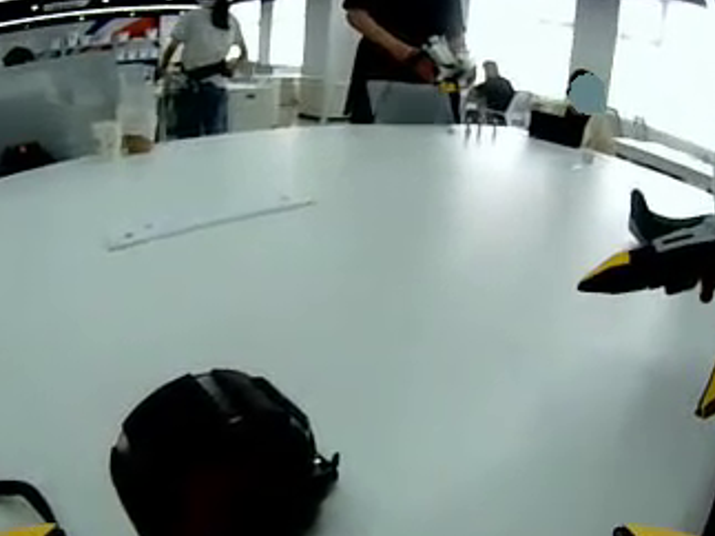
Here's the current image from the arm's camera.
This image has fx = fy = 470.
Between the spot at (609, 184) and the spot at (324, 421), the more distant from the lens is the spot at (609, 184).
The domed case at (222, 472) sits 15 cm from the camera.
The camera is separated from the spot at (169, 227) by 55 cm.
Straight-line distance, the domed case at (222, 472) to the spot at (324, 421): 13 cm.
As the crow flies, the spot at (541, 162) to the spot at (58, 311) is 121 cm.
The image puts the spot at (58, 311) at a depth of 36 cm.
